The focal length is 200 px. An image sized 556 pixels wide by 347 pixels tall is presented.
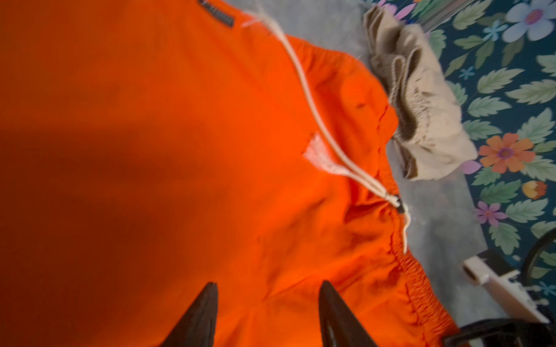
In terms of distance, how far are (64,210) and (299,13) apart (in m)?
0.341

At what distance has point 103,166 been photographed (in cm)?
13.1

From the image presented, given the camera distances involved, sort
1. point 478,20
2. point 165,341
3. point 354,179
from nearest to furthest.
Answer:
point 165,341
point 354,179
point 478,20

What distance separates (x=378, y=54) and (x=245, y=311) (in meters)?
0.431

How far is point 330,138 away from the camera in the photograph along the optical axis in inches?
10.14

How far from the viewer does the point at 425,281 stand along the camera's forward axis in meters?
0.278

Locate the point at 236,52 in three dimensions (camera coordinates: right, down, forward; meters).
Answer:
(-0.045, -0.121, 0.216)

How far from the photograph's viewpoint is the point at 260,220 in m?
0.181

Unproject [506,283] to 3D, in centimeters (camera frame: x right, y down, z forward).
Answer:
(28.5, 12.8, 26.1)

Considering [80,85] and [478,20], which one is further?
[478,20]

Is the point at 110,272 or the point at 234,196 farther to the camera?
the point at 234,196

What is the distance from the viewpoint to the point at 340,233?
225 mm

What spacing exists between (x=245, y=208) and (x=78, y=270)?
11.3 centimetres

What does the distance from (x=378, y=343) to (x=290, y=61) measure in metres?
0.328

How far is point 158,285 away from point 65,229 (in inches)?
2.49

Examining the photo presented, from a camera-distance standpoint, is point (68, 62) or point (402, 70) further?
point (402, 70)

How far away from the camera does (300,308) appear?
6.70 inches

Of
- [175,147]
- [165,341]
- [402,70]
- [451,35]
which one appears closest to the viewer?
[165,341]

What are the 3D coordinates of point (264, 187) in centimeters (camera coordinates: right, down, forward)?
(-1.4, 1.3, 19.2)

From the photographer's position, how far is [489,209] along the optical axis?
1.790 ft

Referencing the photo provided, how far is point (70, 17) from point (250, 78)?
14.2 cm

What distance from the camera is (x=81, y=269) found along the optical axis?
115mm

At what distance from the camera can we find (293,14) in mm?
289
